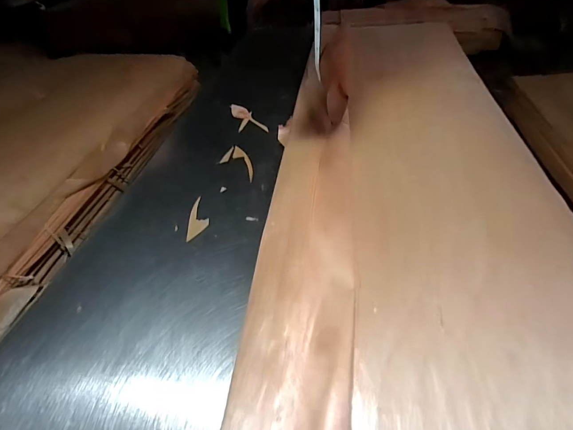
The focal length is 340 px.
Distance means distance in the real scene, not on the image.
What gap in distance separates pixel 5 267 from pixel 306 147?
1193 mm

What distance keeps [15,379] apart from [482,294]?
0.939m

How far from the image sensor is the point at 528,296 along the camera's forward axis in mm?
717

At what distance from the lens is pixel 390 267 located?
2.526 ft

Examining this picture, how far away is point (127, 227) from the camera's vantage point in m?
0.912

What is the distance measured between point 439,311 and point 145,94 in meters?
2.041

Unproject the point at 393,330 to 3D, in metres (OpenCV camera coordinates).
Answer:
(0.205, 0.222, 0.667)

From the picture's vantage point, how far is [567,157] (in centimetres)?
185.8

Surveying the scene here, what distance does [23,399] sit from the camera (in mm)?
619

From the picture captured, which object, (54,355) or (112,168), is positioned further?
(112,168)

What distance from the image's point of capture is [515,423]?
0.551m

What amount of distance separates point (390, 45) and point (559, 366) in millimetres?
1805

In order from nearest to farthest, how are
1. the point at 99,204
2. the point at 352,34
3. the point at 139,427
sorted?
the point at 139,427
the point at 99,204
the point at 352,34

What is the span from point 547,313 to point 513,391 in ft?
0.654

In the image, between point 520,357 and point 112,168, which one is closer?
point 520,357

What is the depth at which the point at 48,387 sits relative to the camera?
63.0 cm

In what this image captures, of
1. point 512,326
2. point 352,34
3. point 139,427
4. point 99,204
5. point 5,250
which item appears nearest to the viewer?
point 139,427

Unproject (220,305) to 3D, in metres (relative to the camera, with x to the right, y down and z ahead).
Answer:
(-0.143, 0.194, 0.734)

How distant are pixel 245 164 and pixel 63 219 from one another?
0.938 metres

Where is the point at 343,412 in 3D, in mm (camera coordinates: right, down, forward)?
(87, 302, 532)

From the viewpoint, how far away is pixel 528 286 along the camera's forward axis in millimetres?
736

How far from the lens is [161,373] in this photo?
24.93 inches
